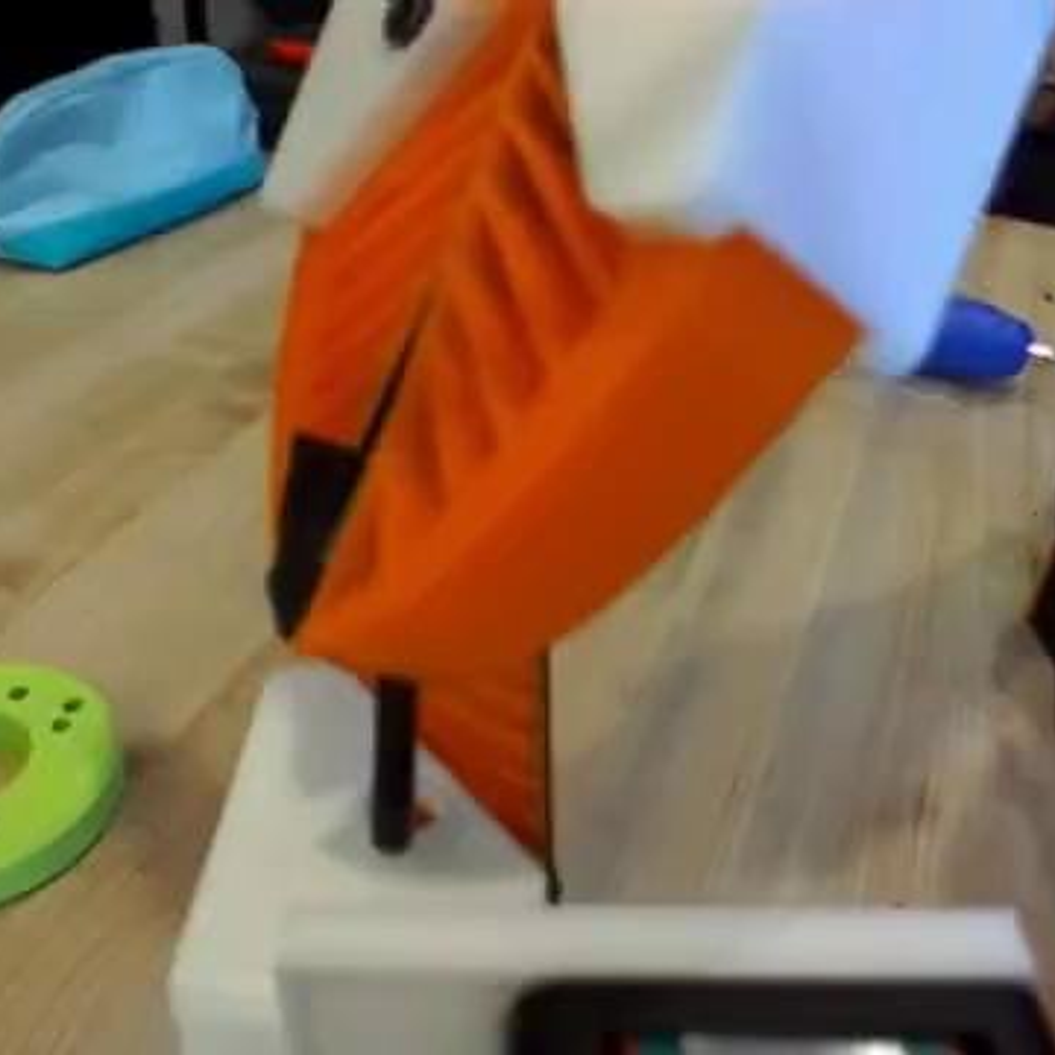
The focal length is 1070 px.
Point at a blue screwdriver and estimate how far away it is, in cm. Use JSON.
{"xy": [971, 335], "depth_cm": 59.1}
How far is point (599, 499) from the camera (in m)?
0.110
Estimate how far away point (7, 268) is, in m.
0.640
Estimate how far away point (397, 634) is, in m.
0.119
